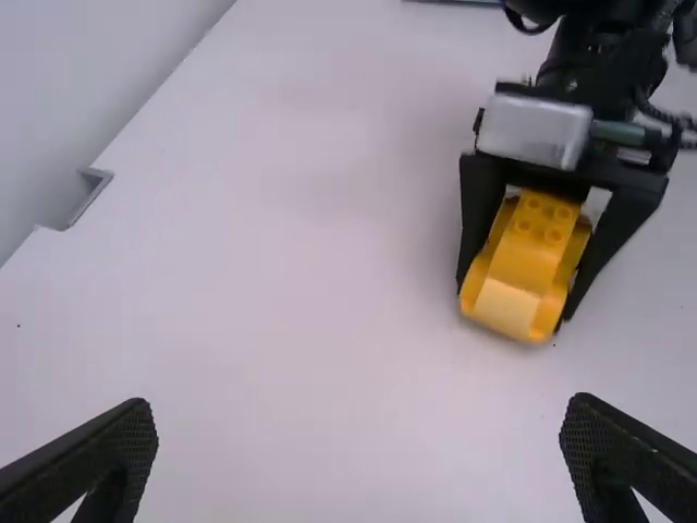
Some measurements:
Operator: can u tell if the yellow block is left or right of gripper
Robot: Right.
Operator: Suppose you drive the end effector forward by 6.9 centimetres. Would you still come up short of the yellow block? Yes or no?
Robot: Yes.
